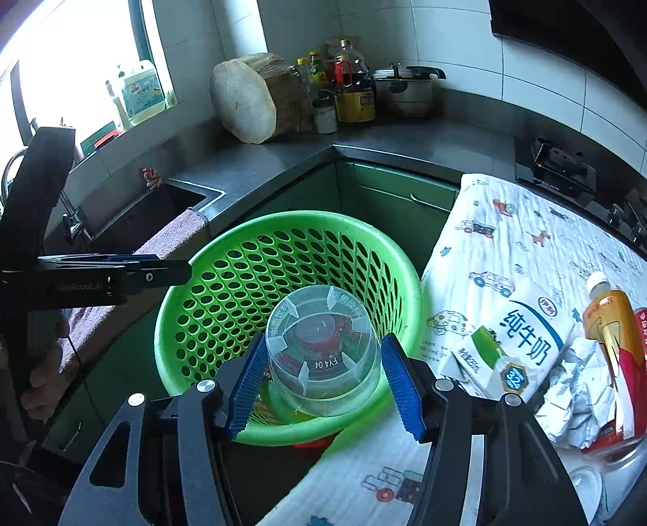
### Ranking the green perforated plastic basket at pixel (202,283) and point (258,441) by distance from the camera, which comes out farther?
The green perforated plastic basket at pixel (202,283)

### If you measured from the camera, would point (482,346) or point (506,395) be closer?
Point (506,395)

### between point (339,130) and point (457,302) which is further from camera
Point (339,130)

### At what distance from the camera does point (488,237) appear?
250 millimetres

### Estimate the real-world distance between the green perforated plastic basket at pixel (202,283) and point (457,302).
287 millimetres

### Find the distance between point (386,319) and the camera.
282 millimetres

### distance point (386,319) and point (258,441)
196 millimetres

